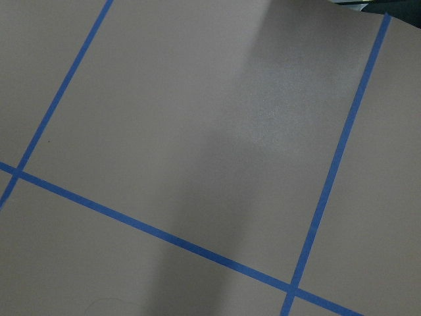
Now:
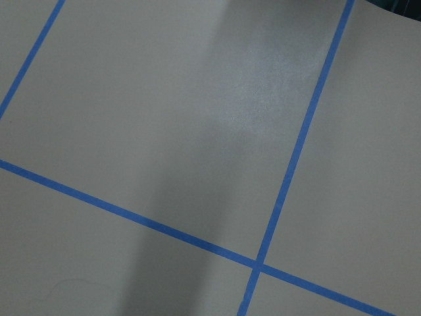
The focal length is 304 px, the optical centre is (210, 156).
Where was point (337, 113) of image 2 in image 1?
[373, 135]
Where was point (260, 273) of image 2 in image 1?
[295, 298]
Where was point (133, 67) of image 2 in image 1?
[167, 87]
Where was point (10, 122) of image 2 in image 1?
[48, 140]
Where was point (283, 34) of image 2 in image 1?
[316, 55]
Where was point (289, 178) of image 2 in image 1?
[324, 201]
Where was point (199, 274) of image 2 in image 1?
[232, 297]
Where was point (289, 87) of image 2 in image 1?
[323, 108]
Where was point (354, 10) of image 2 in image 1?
[389, 31]
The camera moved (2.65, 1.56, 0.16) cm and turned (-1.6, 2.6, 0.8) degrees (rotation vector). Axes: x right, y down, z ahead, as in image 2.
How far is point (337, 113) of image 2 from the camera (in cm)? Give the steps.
In image 1: (373, 135)
Lens distortion: small
With the camera's turn undone = (373, 135) rotated by (1.6, -2.6, -0.8) degrees = (356, 125)
Disparity in x = 356 - 337 = 19 px
Pixels from centre = 356 - 210 = 146 px
Depth = (focal length * move right - pixels from centre * move ahead) / disparity = (304 * 2.65 - 146 * 0.16) / 19 = (805.6 - 23.36) / 19 = 782.24 / 19 = 41.2 cm
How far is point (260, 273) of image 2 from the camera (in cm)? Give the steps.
In image 1: (295, 298)
Lens distortion: small
With the camera's turn undone = (295, 298) rotated by (1.6, -2.6, -0.8) degrees = (281, 285)
Disparity in x = 281 - 260 = 21 px
Pixels from centre = 281 - 210 = 71 px
Depth = (focal length * move right - pixels from centre * move ahead) / disparity = (304 * 2.65 - 71 * 0.16) / 21 = (805.6 - 11.36) / 21 = 794.24 / 21 = 37.8 cm
